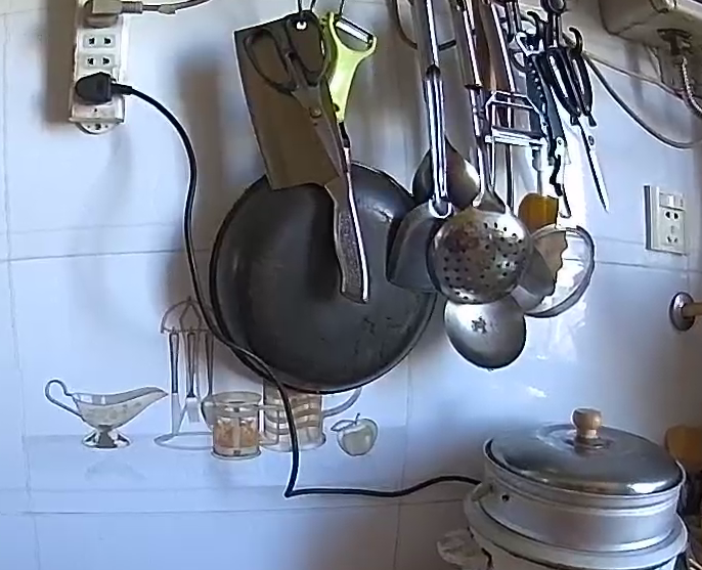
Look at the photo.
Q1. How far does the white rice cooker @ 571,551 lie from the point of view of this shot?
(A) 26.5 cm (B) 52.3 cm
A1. (B)

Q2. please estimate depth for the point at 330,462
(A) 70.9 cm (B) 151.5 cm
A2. (A)

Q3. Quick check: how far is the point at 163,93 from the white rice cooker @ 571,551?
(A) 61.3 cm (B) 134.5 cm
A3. (A)

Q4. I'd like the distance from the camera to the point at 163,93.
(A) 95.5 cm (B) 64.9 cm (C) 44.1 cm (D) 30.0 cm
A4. (B)

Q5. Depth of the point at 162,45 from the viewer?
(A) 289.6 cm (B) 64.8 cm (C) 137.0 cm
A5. (B)

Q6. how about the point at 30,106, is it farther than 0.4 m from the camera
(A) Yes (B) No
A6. (A)

